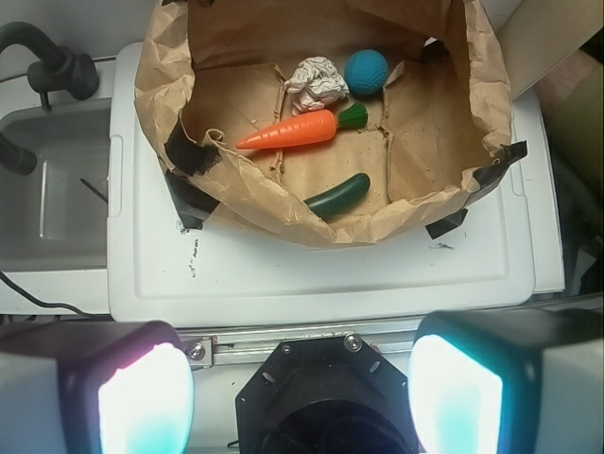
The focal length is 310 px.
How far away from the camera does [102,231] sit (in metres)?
0.353

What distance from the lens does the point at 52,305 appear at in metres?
0.313

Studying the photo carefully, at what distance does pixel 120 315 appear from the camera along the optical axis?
0.952 ft

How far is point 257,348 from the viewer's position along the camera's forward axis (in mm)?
284

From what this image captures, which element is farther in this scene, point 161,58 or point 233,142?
point 233,142

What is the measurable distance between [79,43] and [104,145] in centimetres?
11.3

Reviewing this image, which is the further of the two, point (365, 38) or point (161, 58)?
point (365, 38)

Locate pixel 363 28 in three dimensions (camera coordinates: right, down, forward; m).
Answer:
(0.072, -0.192, 0.285)

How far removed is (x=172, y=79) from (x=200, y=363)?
0.233 metres

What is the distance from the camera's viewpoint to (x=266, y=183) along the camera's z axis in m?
0.182

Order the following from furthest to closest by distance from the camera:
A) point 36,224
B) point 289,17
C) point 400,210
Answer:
point 36,224, point 289,17, point 400,210

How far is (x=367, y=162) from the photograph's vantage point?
30.2 centimetres

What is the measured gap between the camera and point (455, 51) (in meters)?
0.239

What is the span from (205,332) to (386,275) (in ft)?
0.577

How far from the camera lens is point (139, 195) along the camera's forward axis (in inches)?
11.94

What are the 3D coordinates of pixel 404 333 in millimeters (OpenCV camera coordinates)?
(108, 94, 286)

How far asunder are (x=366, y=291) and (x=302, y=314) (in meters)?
0.062

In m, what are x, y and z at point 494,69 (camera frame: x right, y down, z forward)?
(0.140, -0.110, 0.198)

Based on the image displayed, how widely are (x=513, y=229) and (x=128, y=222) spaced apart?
37.8cm

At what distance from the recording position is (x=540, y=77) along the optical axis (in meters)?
0.257

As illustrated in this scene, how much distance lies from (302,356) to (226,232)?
0.436 feet

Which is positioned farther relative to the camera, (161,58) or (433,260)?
(433,260)

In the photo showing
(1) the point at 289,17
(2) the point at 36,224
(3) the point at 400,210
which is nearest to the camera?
(3) the point at 400,210
